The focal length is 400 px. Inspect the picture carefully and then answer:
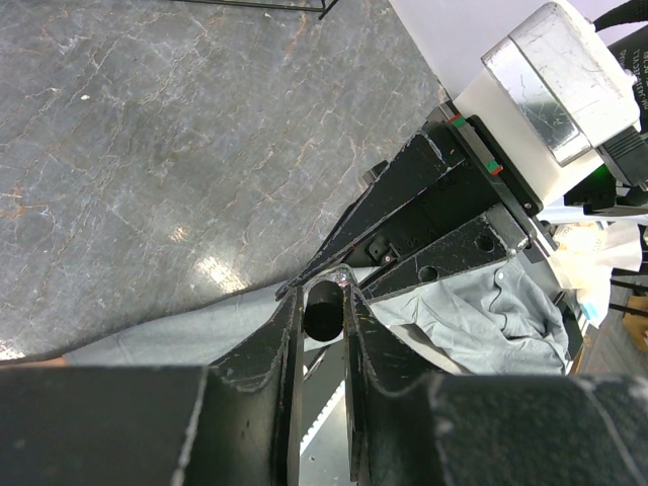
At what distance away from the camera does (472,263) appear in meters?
0.17

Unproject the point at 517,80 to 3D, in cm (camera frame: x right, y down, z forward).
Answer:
(5.5, -4.8, 11.5)

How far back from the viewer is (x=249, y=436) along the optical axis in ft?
0.17

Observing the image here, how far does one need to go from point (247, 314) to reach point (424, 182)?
0.33 metres

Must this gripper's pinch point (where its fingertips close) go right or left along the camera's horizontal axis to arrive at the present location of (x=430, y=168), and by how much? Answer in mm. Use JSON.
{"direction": "right", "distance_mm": 44}

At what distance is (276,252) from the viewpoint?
52.8 cm

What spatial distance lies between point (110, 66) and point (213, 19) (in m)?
0.14

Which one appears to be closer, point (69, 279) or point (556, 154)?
point (556, 154)

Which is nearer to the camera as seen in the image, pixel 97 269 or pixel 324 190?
pixel 97 269

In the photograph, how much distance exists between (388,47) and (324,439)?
62.1cm

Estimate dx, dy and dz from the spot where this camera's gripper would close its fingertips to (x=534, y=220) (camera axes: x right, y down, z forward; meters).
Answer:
(0.089, -0.029, 0.020)

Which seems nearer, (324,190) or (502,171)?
(502,171)

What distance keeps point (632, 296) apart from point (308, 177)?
296.0cm

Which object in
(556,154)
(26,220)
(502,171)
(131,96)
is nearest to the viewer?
(556,154)

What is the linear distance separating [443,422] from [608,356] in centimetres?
325.3

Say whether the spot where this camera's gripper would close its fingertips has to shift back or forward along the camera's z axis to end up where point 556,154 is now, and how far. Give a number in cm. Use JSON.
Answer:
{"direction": "back", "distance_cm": 3.4}

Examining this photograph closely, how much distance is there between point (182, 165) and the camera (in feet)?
1.54

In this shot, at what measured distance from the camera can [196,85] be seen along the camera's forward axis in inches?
19.13

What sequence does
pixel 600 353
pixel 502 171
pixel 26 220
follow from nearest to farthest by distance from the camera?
pixel 502 171
pixel 26 220
pixel 600 353

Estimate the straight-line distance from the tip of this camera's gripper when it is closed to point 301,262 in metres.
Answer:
0.40

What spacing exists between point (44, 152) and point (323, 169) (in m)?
0.33

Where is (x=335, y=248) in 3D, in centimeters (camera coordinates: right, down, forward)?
(0.3, 0.2, 20.4)

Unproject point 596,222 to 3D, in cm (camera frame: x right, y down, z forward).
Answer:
(58.6, -4.9, 86.2)

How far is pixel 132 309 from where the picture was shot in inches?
16.99

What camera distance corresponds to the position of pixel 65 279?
40.1 cm

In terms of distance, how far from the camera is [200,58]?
1.609 ft

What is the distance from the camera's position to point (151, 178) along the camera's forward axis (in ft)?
1.48
